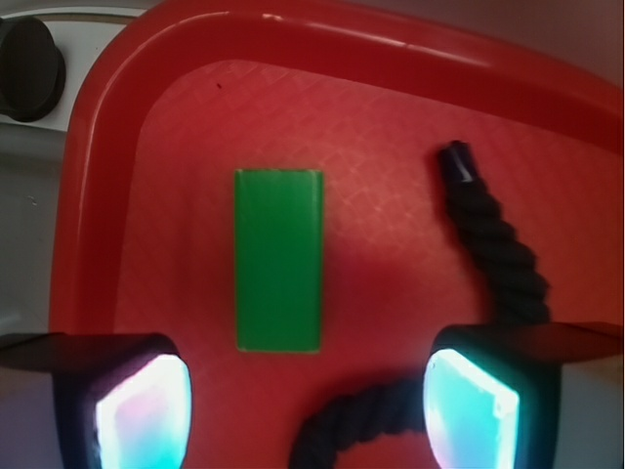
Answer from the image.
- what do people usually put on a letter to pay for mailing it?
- a postage stamp
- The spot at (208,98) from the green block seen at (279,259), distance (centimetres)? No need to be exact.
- About 8 centimeters.
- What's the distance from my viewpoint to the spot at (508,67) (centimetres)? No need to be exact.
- Maybe 13 centimeters.
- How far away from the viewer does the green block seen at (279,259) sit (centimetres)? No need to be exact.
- Close to 13 centimeters.
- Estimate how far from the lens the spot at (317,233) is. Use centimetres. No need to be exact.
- Depth: 13 centimeters.
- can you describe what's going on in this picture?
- it's a close view into a red tray with a textured bottom, where a green rectangular block lies near a twisted black rope-like piece. two dark gripper fingers with glowing, bluish-white inner pads come in from the lower left and right. a round black knob-like part shows at the upper left, outside the tray.
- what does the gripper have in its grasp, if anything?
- nothing, it looks empty
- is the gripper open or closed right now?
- open
